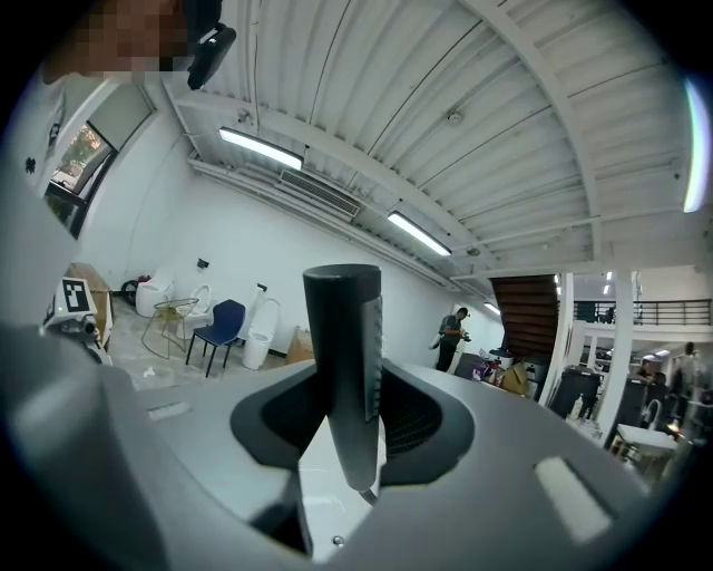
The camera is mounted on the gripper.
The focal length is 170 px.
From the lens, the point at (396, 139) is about 1.4 m away.
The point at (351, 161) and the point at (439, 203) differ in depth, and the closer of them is the point at (351, 161).
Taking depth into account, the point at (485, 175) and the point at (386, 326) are 3.2 m apart.
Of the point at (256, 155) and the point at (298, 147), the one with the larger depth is the point at (256, 155).
